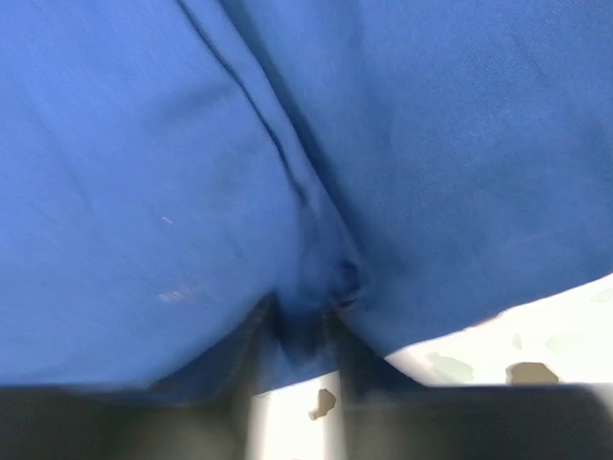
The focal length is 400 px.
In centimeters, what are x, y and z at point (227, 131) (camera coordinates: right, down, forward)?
(-2.6, -3.2, 13.3)

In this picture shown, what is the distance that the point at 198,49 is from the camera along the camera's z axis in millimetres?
119

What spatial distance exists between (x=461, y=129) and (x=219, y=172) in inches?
3.25

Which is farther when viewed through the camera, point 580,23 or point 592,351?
point 592,351

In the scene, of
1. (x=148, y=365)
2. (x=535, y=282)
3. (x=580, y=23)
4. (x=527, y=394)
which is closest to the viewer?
(x=527, y=394)

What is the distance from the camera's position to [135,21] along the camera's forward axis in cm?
11.9

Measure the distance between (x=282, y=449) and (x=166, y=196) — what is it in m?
0.14

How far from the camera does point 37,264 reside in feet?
0.51

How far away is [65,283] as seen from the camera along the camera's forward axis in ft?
0.52

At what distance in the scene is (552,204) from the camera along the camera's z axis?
0.446ft

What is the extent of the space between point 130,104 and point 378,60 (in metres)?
0.08

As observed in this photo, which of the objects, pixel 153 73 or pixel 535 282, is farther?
pixel 535 282

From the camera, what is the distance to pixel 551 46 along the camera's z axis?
4.84 inches

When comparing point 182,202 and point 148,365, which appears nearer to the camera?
point 182,202

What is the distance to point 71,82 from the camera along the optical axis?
13.0 centimetres

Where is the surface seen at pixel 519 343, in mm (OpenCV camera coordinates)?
(87, 47, 161)

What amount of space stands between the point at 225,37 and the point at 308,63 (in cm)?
2.5

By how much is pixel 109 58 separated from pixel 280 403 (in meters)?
0.16

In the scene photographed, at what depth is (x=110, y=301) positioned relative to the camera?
16.4 cm

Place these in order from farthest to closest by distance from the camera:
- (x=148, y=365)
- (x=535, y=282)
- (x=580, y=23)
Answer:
(x=148, y=365) > (x=535, y=282) > (x=580, y=23)

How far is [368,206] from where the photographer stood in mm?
143

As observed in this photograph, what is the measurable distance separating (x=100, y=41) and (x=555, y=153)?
15.1 centimetres

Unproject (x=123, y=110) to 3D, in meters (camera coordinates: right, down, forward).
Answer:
(-0.057, -0.038, 0.128)
